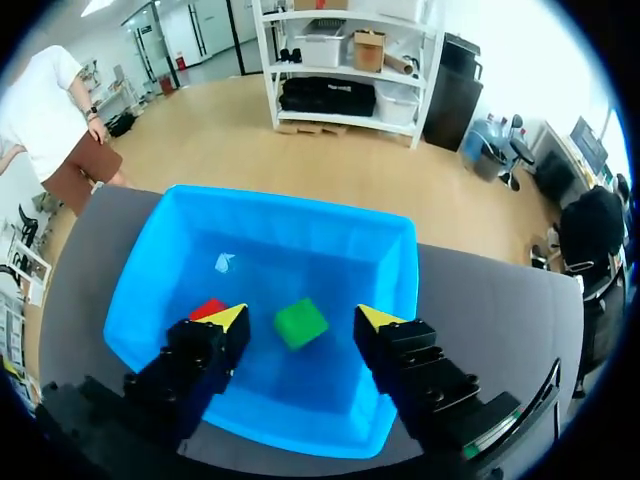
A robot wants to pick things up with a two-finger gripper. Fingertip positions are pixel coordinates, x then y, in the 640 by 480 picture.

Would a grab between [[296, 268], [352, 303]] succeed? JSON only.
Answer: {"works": false, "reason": "misses"}

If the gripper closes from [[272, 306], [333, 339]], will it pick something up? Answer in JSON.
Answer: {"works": true}

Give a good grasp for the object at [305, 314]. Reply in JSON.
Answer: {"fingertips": [[271, 342], [328, 307]]}

